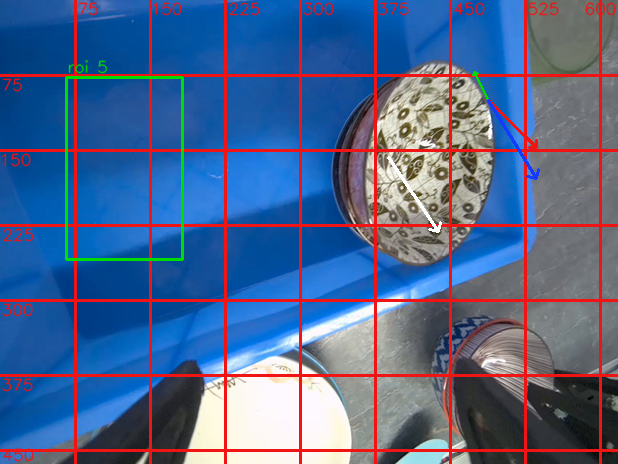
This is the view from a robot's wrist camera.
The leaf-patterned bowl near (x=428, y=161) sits 20.9 cm from the camera.
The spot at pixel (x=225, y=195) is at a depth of 22.7 cm.
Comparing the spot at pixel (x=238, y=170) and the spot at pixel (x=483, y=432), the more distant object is the spot at pixel (x=238, y=170).
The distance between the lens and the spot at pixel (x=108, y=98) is 20.3 cm.
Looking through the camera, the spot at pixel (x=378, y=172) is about 20.2 cm away.
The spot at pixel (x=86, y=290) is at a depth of 21.7 cm.
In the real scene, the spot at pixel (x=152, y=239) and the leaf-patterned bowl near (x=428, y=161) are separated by 23.3 cm, point to point.
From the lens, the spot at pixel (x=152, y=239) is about 22.1 cm away.
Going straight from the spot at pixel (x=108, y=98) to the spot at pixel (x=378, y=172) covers 21.2 cm.
